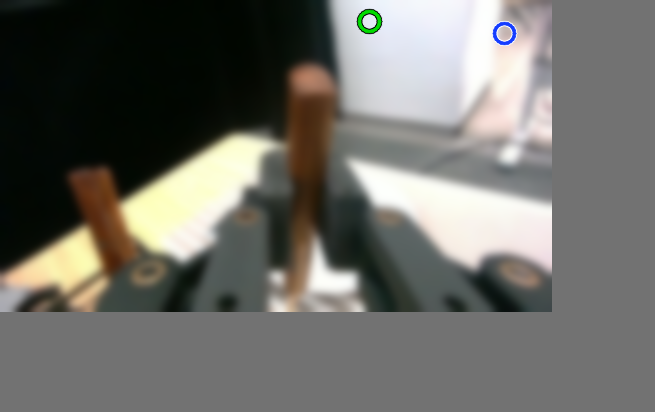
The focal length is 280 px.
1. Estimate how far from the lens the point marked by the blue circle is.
The image puts the point marked by the blue circle at a depth of 3.02 m.
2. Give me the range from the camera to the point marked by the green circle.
The z-distance from the camera to the point marked by the green circle is 1.66 m.
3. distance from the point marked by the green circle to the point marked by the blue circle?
The Euclidean distance from the point marked by the green circle to the point marked by the blue circle measures 2.41 m.
